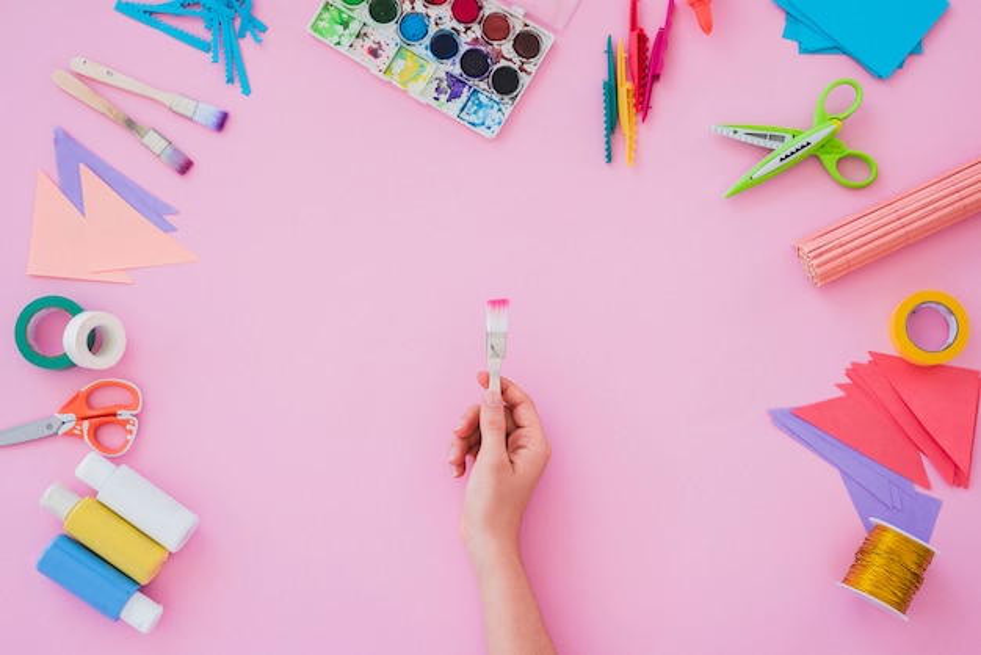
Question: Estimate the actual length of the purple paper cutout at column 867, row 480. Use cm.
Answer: It's 19.1 cm long.

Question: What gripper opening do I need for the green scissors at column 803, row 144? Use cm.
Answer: About 8.7 cm, judging by the image.

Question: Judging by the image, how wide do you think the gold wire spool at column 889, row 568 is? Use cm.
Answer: I'd estimate 6.2 cm.

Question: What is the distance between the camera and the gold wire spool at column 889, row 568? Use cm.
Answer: Depth: 110.1 cm.

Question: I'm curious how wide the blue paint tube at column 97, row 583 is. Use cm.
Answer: About 4.1 cm across.

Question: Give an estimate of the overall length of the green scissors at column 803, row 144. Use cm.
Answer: Probably 14.7 cm.

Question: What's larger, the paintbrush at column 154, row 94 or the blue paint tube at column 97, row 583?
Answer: The paintbrush is the larger one.

